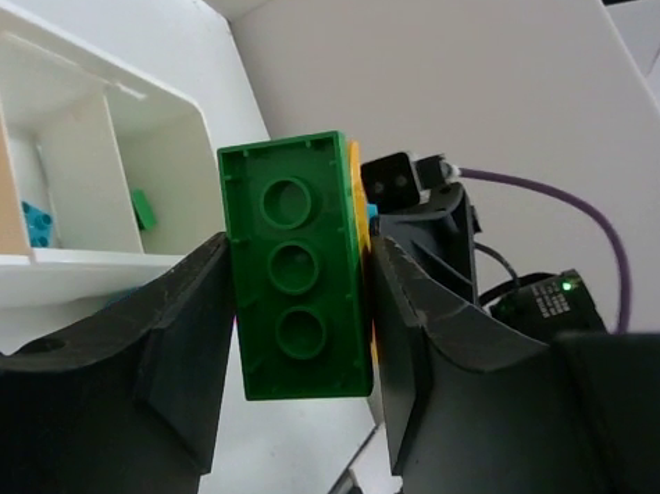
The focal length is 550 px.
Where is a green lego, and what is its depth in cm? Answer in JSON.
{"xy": [304, 330], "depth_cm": 13.5}
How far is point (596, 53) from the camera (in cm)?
77.8
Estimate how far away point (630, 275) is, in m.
0.74
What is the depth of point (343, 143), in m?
0.14
